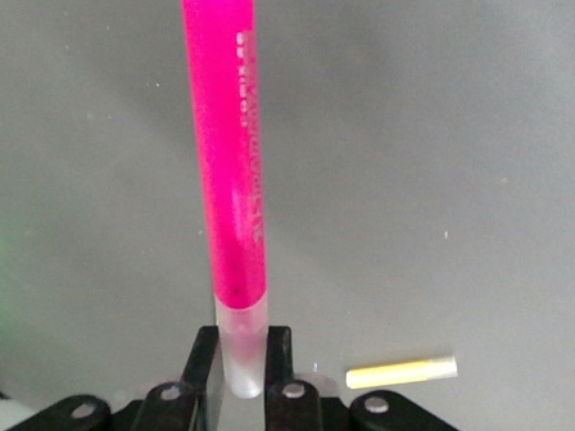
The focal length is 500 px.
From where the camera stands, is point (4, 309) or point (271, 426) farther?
point (4, 309)

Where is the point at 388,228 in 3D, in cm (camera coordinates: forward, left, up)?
(43.7, -8.8, -1.1)

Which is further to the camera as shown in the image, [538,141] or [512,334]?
[512,334]

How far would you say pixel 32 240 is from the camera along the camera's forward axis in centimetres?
51.0

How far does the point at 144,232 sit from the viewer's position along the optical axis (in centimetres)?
48.1

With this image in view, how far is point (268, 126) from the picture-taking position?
14.90 inches

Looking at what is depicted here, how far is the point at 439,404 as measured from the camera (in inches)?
24.95

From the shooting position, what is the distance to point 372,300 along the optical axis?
510 millimetres

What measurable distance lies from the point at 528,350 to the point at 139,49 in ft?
1.581

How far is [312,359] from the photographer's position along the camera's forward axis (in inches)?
23.59

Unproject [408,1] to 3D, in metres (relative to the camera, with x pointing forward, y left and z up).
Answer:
(0.302, -0.075, 0.132)

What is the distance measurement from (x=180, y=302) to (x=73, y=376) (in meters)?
0.279

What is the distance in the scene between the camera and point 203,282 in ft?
1.713

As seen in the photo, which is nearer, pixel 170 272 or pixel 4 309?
pixel 170 272

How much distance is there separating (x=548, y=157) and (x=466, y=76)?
9.5cm

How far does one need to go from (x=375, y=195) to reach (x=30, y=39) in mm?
290

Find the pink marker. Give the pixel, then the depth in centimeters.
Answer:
(222,134), 9.6 centimeters

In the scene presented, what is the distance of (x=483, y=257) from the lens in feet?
1.466
